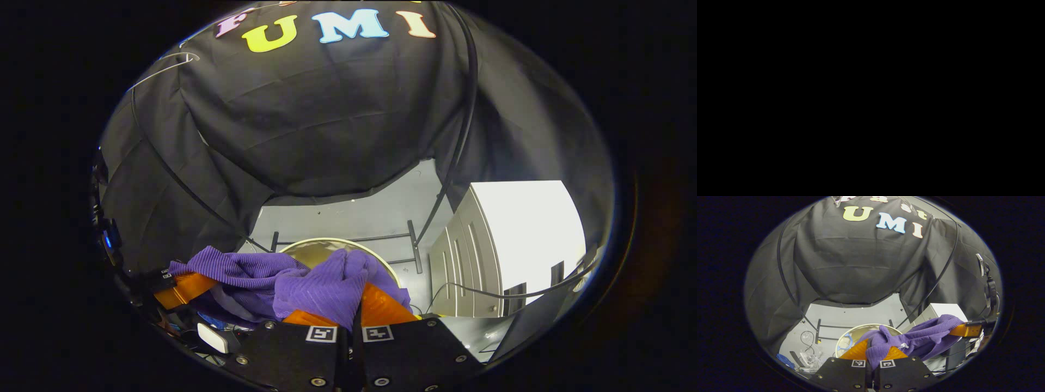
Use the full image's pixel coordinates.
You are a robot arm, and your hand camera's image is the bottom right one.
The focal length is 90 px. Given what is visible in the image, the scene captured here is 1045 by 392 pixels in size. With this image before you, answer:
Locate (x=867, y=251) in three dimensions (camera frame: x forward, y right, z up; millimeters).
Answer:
(775, -46, 512)

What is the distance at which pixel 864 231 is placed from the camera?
643mm

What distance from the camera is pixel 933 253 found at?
76.6 cm

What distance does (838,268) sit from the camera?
80.6 centimetres

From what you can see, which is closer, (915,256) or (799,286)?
(799,286)

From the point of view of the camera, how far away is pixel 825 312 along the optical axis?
33.58 inches

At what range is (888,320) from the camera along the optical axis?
97.8 centimetres

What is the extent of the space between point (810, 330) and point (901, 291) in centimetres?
143.2

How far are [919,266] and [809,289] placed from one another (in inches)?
58.44

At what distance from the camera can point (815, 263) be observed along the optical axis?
0.70 metres

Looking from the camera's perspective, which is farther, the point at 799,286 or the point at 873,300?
the point at 873,300

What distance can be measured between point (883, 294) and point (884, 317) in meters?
0.37

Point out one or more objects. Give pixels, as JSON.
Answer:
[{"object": "purple ribbed garment", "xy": [915, 336]}, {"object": "thin black hoop", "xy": [783, 278]}, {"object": "round cream hamper", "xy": [849, 331]}]

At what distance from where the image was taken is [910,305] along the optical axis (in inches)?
47.78

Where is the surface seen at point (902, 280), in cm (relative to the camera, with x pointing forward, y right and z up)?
(125.8, 47.4, 26.3)

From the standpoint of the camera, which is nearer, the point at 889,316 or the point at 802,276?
the point at 802,276

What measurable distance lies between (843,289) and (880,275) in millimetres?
460

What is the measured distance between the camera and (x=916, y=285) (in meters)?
1.20
